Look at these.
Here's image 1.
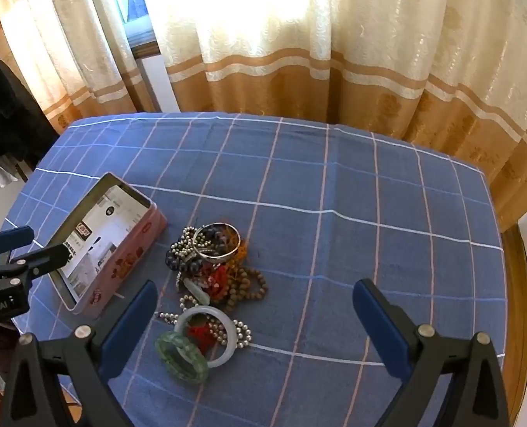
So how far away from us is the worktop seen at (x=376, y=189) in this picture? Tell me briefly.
Roughly 334 mm.
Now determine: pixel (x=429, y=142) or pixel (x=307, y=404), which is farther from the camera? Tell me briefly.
I think pixel (x=429, y=142).
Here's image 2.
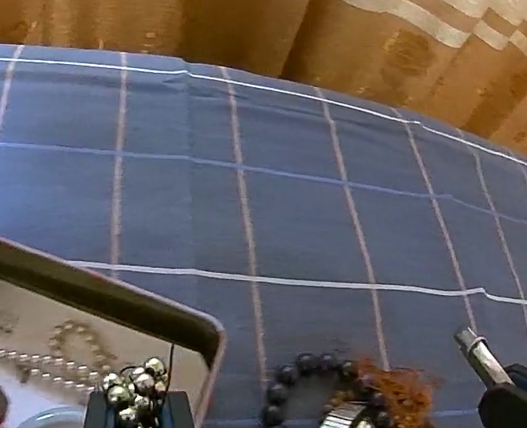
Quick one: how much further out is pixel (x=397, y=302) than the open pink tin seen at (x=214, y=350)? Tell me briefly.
Close to 101 mm.
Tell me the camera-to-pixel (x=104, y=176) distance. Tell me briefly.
It's about 319 mm away.
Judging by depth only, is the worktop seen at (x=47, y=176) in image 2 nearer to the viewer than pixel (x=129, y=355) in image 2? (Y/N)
N
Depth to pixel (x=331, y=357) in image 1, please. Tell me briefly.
221 mm or so.
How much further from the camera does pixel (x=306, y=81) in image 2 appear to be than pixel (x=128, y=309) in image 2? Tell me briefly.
I'd say 602 mm.
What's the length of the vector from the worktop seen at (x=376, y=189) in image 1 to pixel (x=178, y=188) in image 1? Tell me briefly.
310 mm
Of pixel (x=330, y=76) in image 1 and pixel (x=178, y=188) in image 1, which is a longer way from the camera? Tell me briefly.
Pixel (x=330, y=76) in image 1, by depth.
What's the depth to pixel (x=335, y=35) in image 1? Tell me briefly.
It's roughly 519 mm from the lens.
